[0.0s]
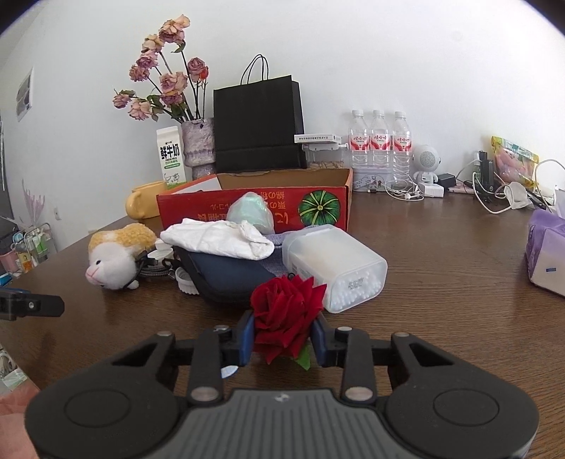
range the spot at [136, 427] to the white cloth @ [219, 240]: 20.8 cm.
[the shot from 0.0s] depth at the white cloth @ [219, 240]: 23.9 cm.
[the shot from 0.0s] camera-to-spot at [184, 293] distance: 25.6 cm.
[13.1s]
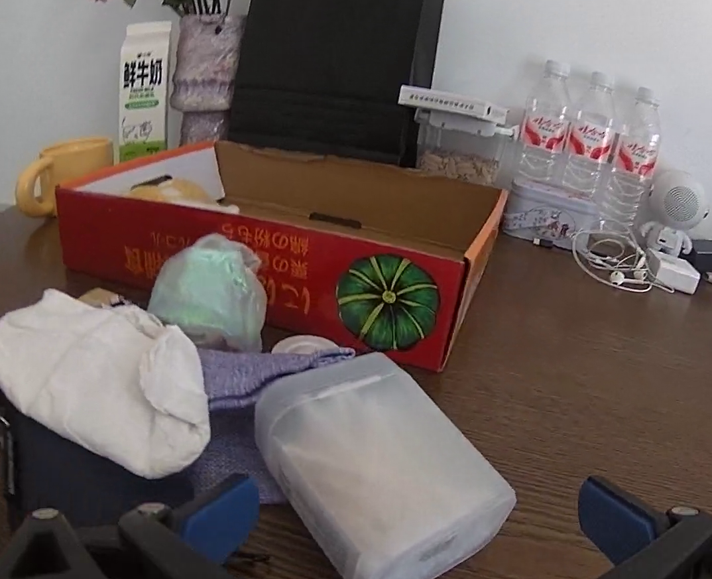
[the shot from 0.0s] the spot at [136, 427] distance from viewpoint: 4.0 cm.
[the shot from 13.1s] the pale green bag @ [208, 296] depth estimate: 22.7 cm.
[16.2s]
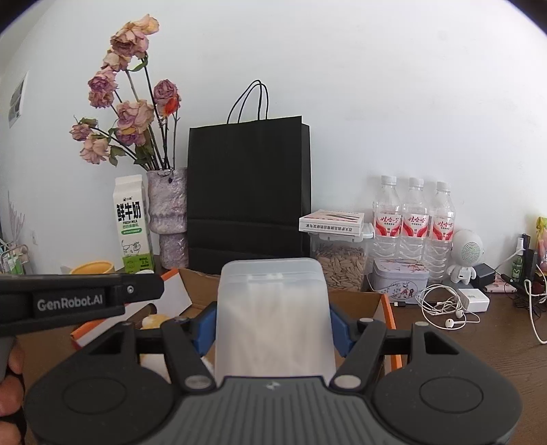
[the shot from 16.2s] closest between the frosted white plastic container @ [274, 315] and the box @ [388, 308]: The frosted white plastic container.
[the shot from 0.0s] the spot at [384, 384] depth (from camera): 13.8 cm.
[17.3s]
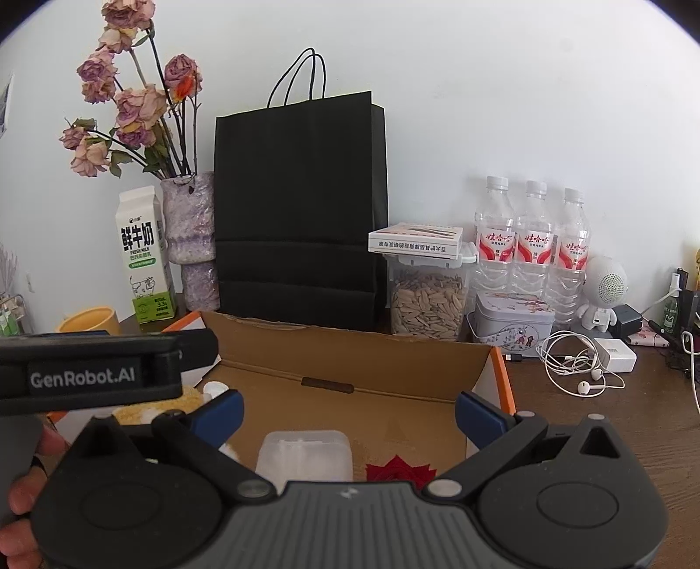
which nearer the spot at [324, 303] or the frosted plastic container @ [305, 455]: The frosted plastic container @ [305, 455].
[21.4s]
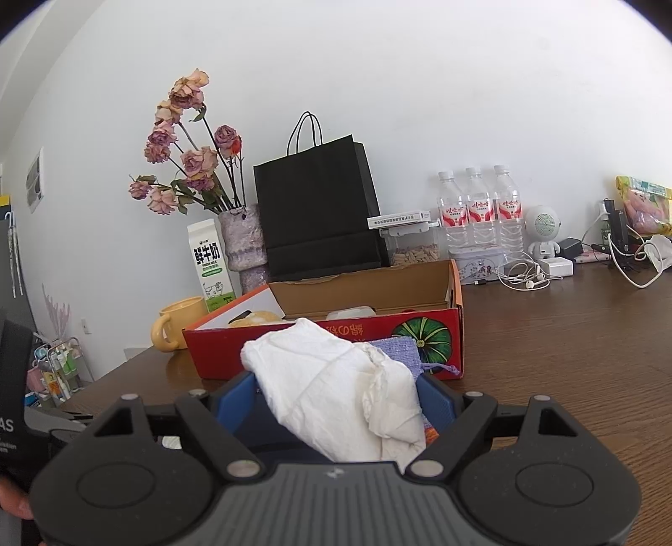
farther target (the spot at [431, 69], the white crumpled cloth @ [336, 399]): The spot at [431, 69].
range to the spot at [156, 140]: 52.3 cm.
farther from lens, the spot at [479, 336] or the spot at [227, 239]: The spot at [227, 239].
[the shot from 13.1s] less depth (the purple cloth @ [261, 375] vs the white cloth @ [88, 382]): The white cloth.
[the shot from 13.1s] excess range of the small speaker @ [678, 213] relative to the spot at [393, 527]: 40.1 cm.
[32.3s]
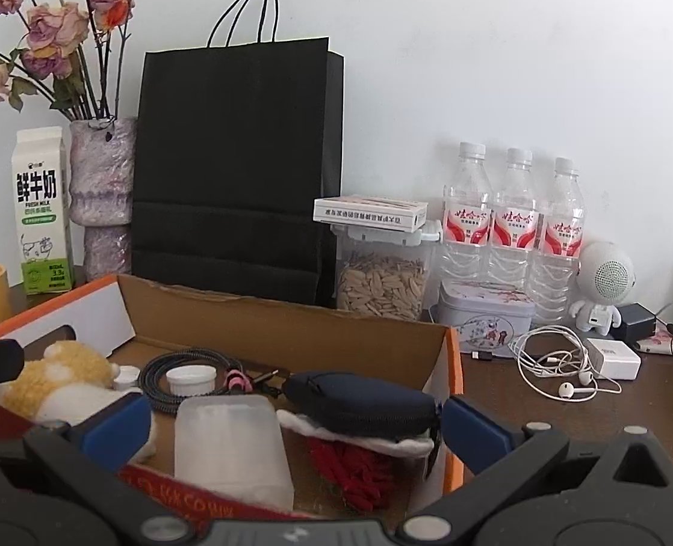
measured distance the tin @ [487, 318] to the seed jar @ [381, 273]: 12.5 cm.
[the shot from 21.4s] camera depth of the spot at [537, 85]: 47.8 cm.
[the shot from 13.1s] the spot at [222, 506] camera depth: 10.3 cm.
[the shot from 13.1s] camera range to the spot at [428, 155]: 57.9 cm.
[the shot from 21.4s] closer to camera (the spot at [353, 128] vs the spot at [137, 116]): The spot at [353, 128].
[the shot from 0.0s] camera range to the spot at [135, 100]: 59.2 cm.
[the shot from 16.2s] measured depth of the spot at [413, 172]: 46.9 cm.
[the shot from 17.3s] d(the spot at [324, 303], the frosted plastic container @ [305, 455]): 27.8 cm.
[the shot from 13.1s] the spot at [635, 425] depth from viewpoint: 24.8 cm.
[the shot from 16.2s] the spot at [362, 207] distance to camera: 52.4 cm.
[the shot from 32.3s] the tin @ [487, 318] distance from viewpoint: 45.8 cm.
